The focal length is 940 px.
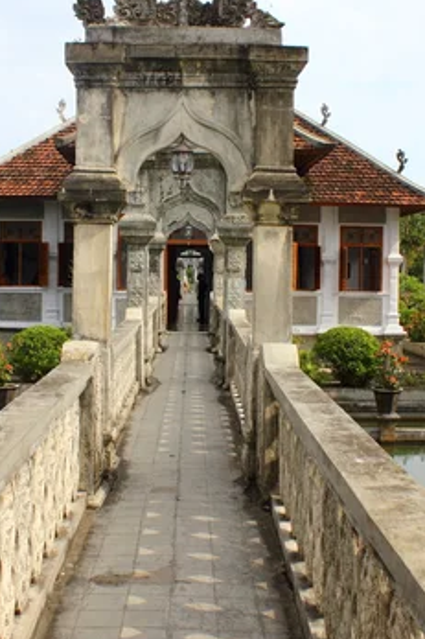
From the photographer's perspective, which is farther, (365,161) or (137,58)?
(365,161)

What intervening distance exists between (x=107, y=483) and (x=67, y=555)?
212cm

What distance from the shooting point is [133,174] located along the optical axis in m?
8.44

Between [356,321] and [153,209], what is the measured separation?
8.61 meters

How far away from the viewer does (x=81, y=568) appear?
595 centimetres

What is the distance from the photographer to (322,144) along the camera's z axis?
20.4 m

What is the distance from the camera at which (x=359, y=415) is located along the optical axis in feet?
61.1

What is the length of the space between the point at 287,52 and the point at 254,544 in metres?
4.04

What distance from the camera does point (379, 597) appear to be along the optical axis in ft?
10.5

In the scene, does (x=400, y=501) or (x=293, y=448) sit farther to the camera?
(x=293, y=448)

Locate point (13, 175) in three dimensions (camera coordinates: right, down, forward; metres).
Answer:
(-5.53, -4.00, 26.05)

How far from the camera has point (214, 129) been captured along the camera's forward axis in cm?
832

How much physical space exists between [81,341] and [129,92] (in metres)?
2.22

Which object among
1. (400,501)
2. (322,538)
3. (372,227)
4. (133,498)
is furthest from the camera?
(372,227)

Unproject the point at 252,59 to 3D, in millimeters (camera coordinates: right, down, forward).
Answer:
(337, -2174, 7934)

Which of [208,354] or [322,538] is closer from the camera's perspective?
[322,538]

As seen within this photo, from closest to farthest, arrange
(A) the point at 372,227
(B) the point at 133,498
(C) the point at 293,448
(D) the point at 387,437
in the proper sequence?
(C) the point at 293,448, (B) the point at 133,498, (D) the point at 387,437, (A) the point at 372,227

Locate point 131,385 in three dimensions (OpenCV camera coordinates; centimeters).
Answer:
(-116, 95, 1342)

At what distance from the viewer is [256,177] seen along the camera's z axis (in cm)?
797

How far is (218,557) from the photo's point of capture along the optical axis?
621cm

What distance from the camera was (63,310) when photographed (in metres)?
26.2

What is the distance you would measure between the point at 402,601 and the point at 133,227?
14.8 metres

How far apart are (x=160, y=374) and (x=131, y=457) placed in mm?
7892
